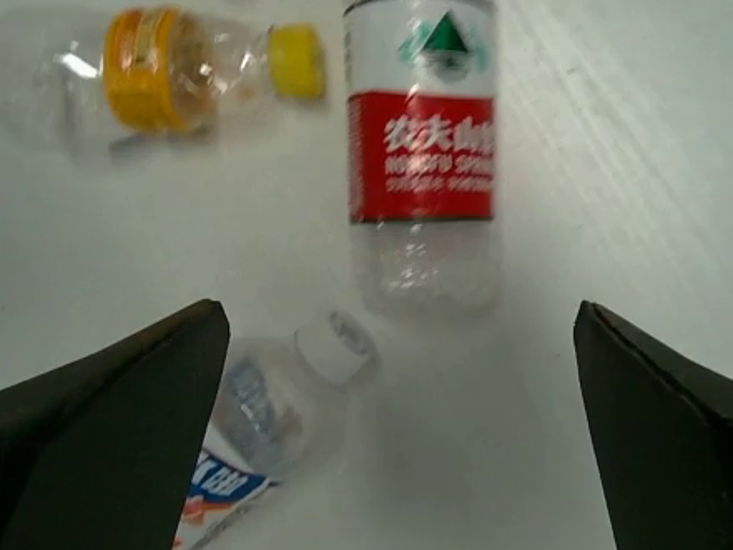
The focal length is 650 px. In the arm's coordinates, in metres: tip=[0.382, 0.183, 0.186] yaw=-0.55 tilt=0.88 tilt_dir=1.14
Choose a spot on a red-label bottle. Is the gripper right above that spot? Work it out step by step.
Red-label bottle: pixel (421, 118)
Going straight down, the gripper lands at: (451, 280)
Gap right in the image ≈ -0.011 m
Gap up in the image ≈ 0.062 m
Image right, in the arm's axes = (cos(yaw), sin(yaw)) = (cos(-0.55), sin(-0.55)) = (0.853, -0.523)
Image up, in the arm's axes = (-sin(yaw), cos(yaw)) = (0.523, 0.853)
Move = gap right · image right + gap up · image up = -0.011 · (0.853, -0.523) + 0.062 · (0.523, 0.853) = (0.023, 0.059) m
Target = tip + move = (0.382, 0.183) + (0.023, 0.059) = (0.405, 0.242) m
Length of the move = √(0.023² + 0.059²) = 0.063 m
Lined up (within 0.02 m)? 0.063 ≥ 0.02, so no
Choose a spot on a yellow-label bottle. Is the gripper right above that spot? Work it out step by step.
Yellow-label bottle: pixel (145, 77)
Going straight down, the gripper lands at: (451, 280)
Gap right in the image ≈ -0.133 m
Gap up in the image ≈ 0.084 m
Image right, in the arm's axes = (cos(yaw), sin(yaw)) = (cos(-0.55), sin(-0.55)) = (0.853, -0.523)
Image up, in the arm's axes = (-sin(yaw), cos(yaw)) = (0.523, 0.853)
Move = gap right · image right + gap up · image up = -0.133 · (0.853, -0.523) + 0.084 · (0.523, 0.853) = (-0.070, 0.141) m
Target = tip + move = (0.382, 0.183) + (-0.070, 0.141) = (0.312, 0.324) m
Length of the move = √((-0.070)² + 0.141²) = 0.157 m
Lined up (within 0.02 m)? 0.157 ≥ 0.02, so no
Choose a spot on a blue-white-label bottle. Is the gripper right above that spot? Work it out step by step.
Blue-white-label bottle: pixel (253, 434)
Going straight down, the gripper lands at: (451, 280)
Gap right in the image ≈ -0.081 m
Gap up in the image ≈ -0.066 m
Image right, in the arm's axes = (cos(yaw), sin(yaw)) = (cos(-0.55), sin(-0.55)) = (0.853, -0.523)
Image up, in the arm's axes = (-sin(yaw), cos(yaw)) = (0.523, 0.853)
Move = gap right · image right + gap up · image up = -0.081 · (0.853, -0.523) + (-0.066) · (0.523, 0.853) = (-0.104, -0.014) m
Target = tip + move = (0.382, 0.183) + (-0.104, -0.014) = (0.278, 0.169) m
Length of the move = √((-0.104)² + (-0.014)²) = 0.105 m
Lined up (within 0.02 m)? 0.105 ≥ 0.02, so no
